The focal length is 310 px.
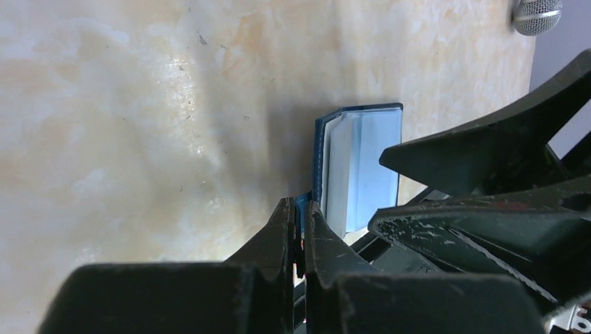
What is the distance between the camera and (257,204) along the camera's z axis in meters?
0.196

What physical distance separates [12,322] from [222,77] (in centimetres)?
13.8

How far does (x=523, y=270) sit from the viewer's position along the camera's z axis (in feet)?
0.415

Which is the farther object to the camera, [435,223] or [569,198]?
[435,223]

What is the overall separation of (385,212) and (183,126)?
0.106 metres

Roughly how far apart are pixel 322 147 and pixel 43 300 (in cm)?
15.3

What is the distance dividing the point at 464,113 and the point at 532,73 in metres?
0.316

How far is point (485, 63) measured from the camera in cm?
38.8

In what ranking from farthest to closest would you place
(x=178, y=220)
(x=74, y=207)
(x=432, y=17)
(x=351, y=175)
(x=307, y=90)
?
(x=432, y=17)
(x=351, y=175)
(x=307, y=90)
(x=178, y=220)
(x=74, y=207)

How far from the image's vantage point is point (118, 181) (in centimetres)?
14.1

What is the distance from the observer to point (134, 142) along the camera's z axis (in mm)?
142

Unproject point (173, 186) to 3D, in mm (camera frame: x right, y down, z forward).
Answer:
(-61, 10, 158)

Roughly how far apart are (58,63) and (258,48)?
0.093 meters

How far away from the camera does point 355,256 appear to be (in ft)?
0.266

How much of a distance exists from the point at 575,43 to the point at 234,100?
0.632 metres

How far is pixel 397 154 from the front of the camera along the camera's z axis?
19.2 centimetres

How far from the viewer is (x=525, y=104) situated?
167 millimetres

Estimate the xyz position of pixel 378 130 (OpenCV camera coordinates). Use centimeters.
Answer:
(6.5, -2.9, 24.5)

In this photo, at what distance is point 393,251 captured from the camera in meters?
0.323

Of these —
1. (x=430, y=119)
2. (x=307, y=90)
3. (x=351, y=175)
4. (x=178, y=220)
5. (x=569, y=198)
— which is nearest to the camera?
(x=569, y=198)

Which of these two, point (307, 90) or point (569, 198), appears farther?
point (307, 90)

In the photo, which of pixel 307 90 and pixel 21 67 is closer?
pixel 21 67

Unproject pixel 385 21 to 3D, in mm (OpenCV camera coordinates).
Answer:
(70, -114, 242)
